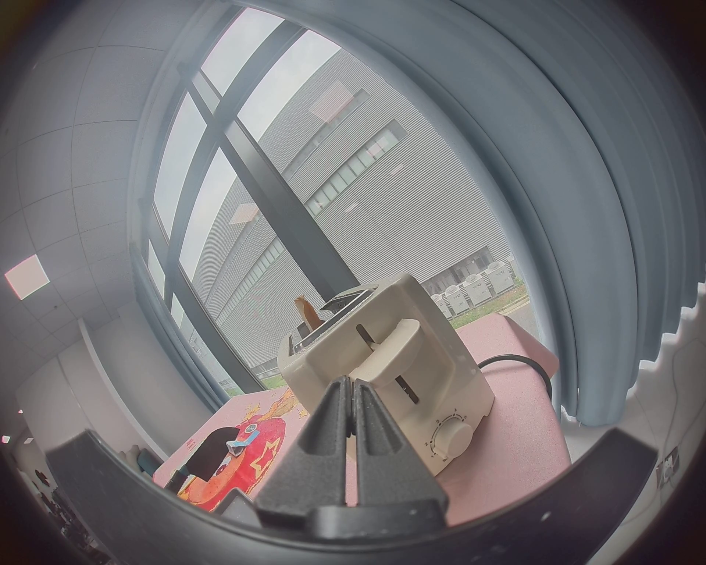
Estimate how far the dial at (450, 440) lies from pixel (316, 275) in the physical scene.
a) 136cm b) 60cm c) 90cm d) 40cm
b
What's the z-distance of pixel (185, 233) from the camera?
a) 110cm b) 235cm
a
Taking the dial at (450, 440) as the reference, how far behind it is pixel (209, 328) in depth?
a) 402cm b) 131cm c) 277cm d) 191cm
b
Depth estimate for pixel (316, 275), please.
a) 47cm b) 66cm c) 93cm d) 131cm
b
From pixel (467, 127), how far is pixel (209, 328)?
a) 199cm b) 100cm
a
